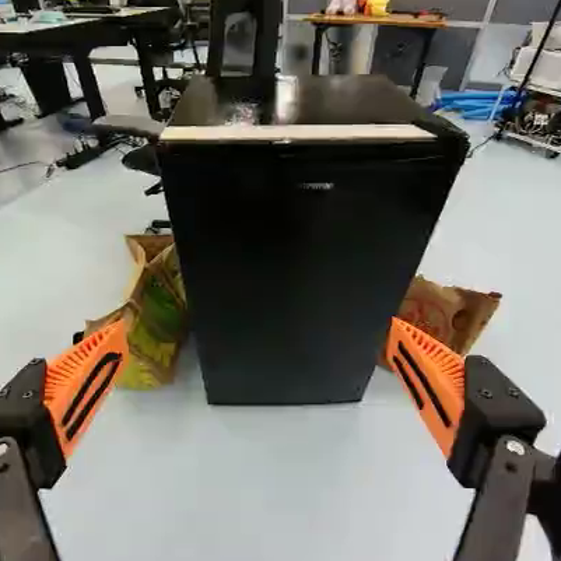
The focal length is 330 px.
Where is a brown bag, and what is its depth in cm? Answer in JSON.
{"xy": [451, 311], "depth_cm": 94.6}
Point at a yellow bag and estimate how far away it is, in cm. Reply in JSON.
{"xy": [154, 326], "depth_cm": 103.5}
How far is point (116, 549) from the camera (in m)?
0.74
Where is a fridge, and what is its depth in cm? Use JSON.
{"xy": [297, 326], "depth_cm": 74.2}
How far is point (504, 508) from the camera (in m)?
0.09
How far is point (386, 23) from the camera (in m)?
2.41
